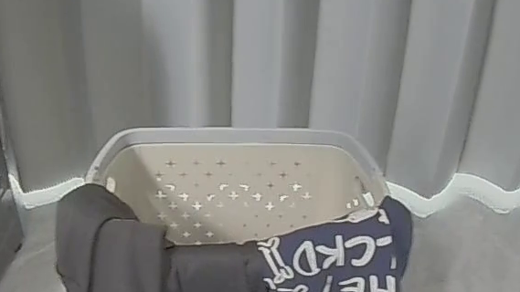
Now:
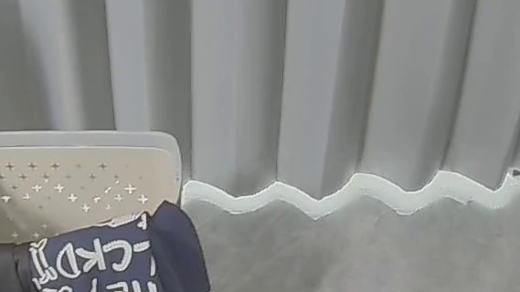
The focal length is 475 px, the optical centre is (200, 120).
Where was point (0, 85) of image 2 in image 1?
[119, 82]
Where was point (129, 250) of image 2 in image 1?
[372, 245]
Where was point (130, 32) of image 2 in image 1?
[262, 29]
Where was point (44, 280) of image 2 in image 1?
[279, 279]
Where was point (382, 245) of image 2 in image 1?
[493, 242]
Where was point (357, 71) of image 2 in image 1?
[471, 74]
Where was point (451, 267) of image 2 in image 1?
out of view
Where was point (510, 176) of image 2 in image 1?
out of view
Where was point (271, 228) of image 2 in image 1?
hidden
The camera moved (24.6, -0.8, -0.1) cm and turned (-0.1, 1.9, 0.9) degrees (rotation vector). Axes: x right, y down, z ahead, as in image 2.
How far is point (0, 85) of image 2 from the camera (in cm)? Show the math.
Match in image 1: (119, 82)
Lens distortion: too large to triangulate
Estimated depth ~ 106.7 cm
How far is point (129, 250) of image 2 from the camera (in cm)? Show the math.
Match in image 1: (372, 245)
Lens distortion: too large to triangulate
Estimated depth ~ 49.2 cm
